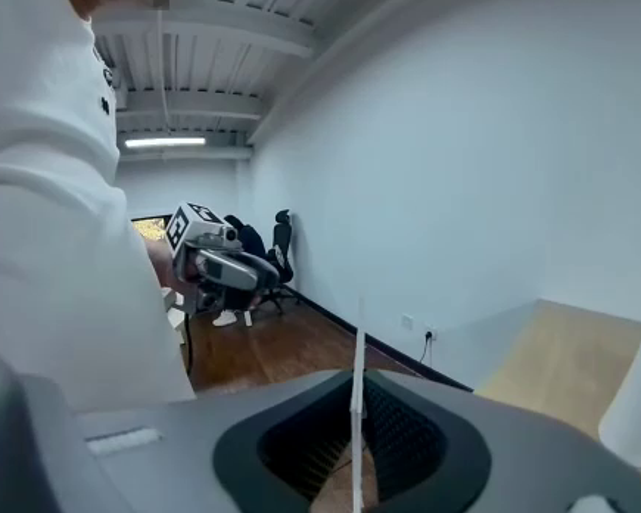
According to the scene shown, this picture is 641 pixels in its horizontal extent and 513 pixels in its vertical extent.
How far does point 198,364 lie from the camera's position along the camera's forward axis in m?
1.688

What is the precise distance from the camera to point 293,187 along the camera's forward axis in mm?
2620

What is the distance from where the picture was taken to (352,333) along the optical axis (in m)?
2.008

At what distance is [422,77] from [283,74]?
226.4 cm

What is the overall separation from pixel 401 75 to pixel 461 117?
1.839ft

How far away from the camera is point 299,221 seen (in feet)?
8.524

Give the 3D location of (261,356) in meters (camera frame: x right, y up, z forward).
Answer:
(-0.516, -0.833, 1.798)

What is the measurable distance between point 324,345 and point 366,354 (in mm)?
389

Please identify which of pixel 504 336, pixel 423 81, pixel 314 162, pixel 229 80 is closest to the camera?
pixel 504 336

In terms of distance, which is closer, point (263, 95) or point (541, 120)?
point (541, 120)

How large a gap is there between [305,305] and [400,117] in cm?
225.2

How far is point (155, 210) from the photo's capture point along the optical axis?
396.5 cm

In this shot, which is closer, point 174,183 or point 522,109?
point 522,109

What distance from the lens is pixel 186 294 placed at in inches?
13.08

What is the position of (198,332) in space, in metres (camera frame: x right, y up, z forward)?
(-1.319, -0.789, 2.220)

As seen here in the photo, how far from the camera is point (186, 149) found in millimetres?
3790

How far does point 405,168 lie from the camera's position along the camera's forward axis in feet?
4.105

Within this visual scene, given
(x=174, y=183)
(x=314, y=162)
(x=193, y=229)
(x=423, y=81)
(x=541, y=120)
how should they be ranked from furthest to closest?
(x=174, y=183) → (x=314, y=162) → (x=423, y=81) → (x=541, y=120) → (x=193, y=229)

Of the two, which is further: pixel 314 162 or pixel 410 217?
pixel 314 162

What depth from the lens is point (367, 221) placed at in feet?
5.300

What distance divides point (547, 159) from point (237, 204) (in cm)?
492.1

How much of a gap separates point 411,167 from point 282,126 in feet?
7.353

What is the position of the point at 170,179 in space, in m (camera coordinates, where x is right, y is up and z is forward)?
(-3.009, 1.514, 4.014)
